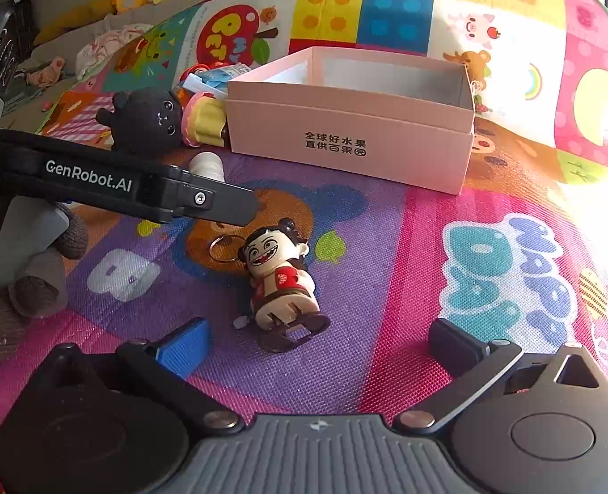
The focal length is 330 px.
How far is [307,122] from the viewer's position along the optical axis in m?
0.24

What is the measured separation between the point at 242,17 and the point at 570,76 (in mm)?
511

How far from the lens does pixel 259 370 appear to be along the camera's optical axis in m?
0.14

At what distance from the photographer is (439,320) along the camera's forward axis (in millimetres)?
132

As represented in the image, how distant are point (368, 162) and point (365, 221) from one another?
0.06m

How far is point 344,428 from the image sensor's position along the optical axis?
55mm

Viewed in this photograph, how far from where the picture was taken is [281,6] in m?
0.42

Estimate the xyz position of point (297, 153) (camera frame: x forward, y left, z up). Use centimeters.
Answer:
(26.8, 0.6, 7.7)

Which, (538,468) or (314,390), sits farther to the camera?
(314,390)

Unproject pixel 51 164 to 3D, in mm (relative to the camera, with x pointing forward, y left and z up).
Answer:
(89, 88, 28)

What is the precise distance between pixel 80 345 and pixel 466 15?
21.42 inches

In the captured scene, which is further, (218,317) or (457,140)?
(457,140)

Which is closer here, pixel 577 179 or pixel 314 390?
pixel 314 390

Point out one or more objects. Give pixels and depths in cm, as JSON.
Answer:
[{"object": "doll keychain", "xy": [281, 283], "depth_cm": 14.6}, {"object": "black plush toy", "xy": [149, 120], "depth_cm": 24.7}, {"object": "pink open box", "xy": [350, 137], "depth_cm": 24.0}]

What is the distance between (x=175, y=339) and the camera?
0.11 metres

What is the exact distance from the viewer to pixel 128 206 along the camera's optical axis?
108 millimetres

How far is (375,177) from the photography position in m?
0.26

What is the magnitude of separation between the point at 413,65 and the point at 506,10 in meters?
0.19
